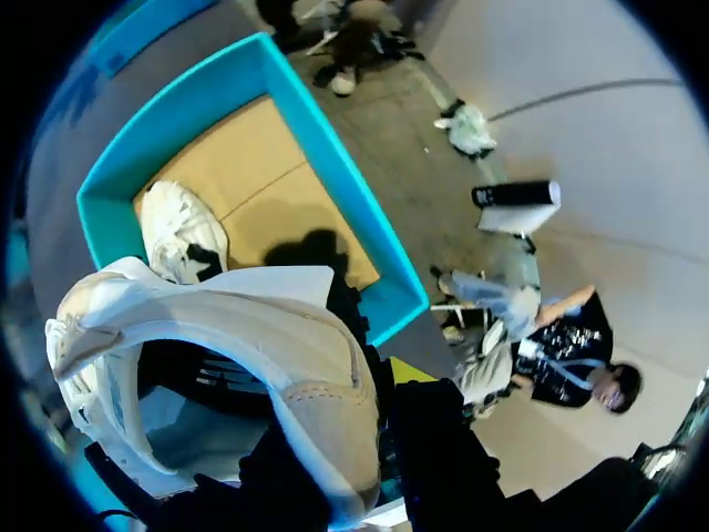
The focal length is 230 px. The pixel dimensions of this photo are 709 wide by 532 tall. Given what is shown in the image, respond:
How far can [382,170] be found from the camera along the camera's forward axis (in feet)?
3.65

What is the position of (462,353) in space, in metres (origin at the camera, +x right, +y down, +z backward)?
(0.491, 0.427, -1.122)

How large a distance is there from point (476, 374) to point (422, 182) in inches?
39.87

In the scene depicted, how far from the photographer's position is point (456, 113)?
41.53 inches

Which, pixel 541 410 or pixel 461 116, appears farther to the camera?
pixel 541 410

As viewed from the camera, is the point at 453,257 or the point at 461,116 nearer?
the point at 461,116

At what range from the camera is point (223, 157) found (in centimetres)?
26.0

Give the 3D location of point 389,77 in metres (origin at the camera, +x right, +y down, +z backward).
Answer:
(0.113, -1.149, -1.012)

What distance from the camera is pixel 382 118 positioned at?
1.06 metres

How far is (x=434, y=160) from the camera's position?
46.88 inches

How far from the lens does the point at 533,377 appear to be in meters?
0.93

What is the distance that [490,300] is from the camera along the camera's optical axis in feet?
2.89

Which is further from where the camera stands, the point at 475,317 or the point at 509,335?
the point at 475,317

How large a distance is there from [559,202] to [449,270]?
30.26 inches

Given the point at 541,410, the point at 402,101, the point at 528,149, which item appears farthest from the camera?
the point at 541,410

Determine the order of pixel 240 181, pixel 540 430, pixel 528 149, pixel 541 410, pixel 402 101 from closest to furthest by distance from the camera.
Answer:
pixel 240 181
pixel 528 149
pixel 402 101
pixel 540 430
pixel 541 410

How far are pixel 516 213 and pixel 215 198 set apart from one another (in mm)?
1320

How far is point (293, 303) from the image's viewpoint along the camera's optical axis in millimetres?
104

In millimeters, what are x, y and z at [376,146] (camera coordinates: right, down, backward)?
(30, -647, -1079)

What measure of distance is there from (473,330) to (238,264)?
49.53 inches

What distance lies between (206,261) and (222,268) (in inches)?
1.39

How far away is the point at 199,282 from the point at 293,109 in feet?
0.73

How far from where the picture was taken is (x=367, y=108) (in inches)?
40.23
